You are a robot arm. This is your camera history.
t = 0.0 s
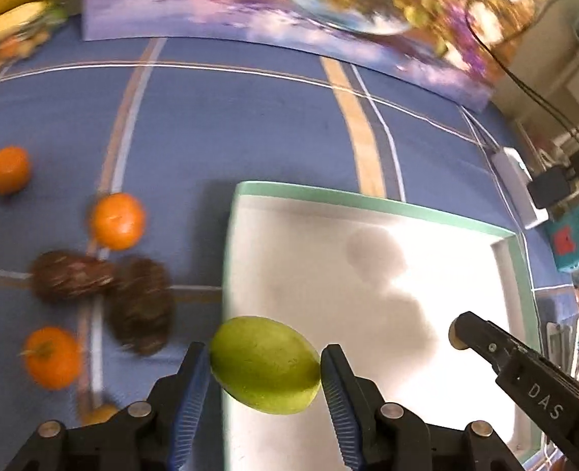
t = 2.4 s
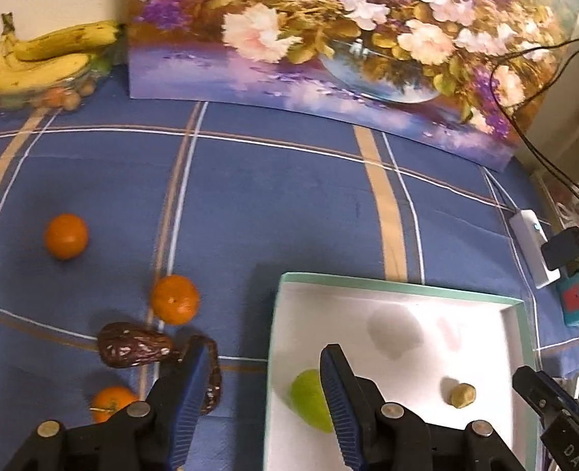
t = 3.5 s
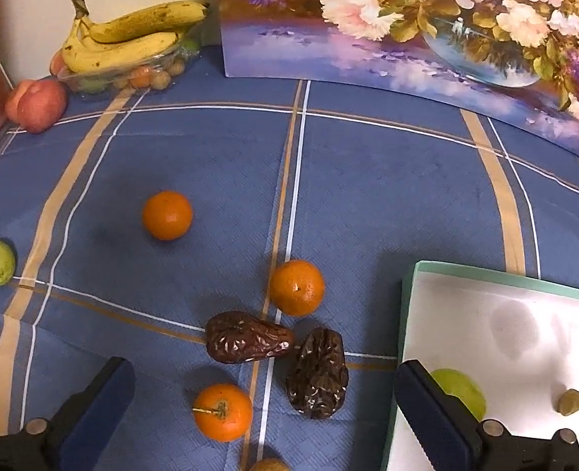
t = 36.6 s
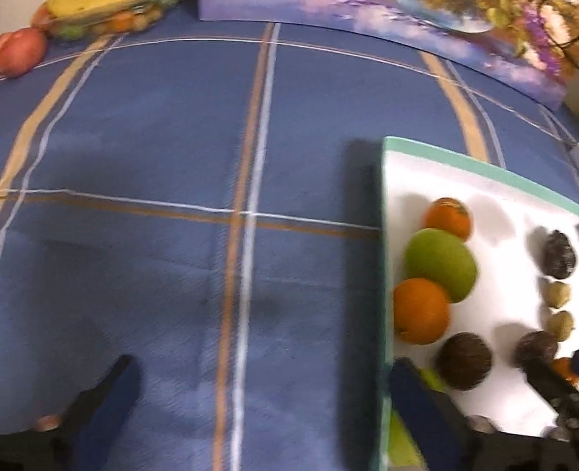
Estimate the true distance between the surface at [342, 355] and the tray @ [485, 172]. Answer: 19 centimetres
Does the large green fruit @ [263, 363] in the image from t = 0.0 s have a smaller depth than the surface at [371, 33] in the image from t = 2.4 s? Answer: yes
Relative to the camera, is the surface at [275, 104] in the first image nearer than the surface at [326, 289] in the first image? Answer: no
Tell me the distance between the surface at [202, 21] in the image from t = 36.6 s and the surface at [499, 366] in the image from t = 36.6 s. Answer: 47 centimetres
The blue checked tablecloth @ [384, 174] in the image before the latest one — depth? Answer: 26 centimetres
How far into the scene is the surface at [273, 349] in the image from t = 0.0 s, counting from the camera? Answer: 11 centimetres
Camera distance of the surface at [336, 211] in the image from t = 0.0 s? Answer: 23 centimetres
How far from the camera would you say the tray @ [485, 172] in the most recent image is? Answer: 22 centimetres
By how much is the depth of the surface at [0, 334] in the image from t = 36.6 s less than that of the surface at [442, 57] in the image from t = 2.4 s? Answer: 18 centimetres
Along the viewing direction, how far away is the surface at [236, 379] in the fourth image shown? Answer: 16 centimetres
